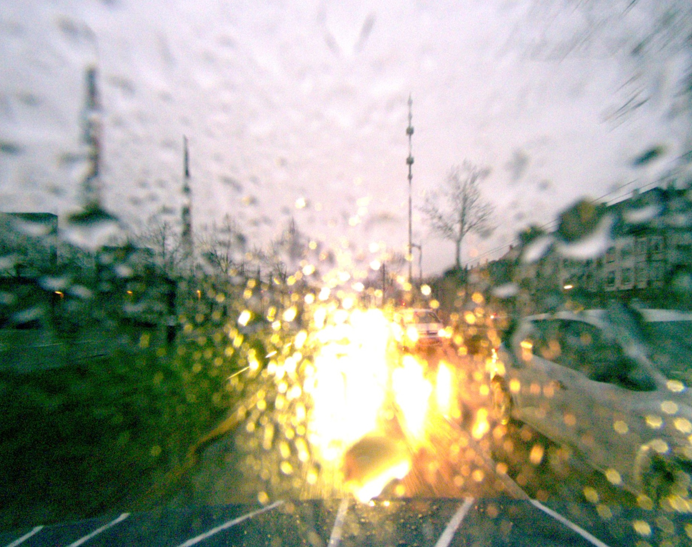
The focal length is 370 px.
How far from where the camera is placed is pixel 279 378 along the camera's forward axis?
8461mm

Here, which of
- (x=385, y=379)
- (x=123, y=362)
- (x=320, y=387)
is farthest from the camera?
(x=123, y=362)

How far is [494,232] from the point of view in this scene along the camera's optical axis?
18137 millimetres

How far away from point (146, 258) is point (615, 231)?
59814mm

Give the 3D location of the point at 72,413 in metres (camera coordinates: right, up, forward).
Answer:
(-4.19, -2.13, 5.42)

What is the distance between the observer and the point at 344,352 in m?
15.0

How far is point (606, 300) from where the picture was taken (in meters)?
53.2

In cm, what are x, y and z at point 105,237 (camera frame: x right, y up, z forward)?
(-2599, 375, 4038)

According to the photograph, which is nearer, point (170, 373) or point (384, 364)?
point (170, 373)

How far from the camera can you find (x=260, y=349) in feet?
45.6

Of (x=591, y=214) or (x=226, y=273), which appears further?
(x=591, y=214)

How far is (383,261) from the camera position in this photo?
4657 cm

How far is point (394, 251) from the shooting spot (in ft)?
149

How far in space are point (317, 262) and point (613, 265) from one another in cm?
4256

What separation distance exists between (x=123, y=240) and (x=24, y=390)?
32.1m

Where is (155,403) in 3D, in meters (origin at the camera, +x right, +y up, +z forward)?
(-3.18, -2.17, 5.94)

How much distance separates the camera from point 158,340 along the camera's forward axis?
787 inches

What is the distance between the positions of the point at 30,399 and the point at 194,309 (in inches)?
1748

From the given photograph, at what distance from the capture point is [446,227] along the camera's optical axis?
19999mm

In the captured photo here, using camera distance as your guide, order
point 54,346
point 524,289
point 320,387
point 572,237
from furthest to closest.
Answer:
1. point 524,289
2. point 572,237
3. point 54,346
4. point 320,387

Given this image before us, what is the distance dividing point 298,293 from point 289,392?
3207 cm

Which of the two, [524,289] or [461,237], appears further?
[524,289]

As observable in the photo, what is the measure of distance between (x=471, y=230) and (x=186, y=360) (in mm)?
14570
